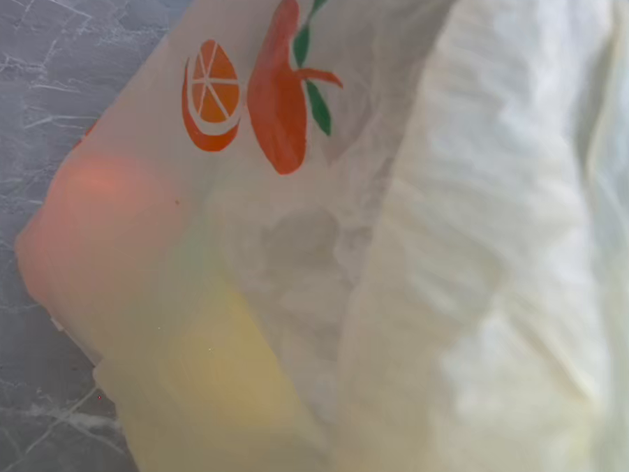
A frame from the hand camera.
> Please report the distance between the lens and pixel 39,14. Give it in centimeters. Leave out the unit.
31.0
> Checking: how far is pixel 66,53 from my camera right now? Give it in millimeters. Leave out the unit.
304
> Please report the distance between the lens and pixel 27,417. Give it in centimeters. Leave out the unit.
24.6
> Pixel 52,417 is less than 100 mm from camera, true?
No.
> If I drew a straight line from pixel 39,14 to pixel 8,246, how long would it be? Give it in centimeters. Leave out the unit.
13.6
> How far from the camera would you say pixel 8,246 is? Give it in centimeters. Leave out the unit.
26.8
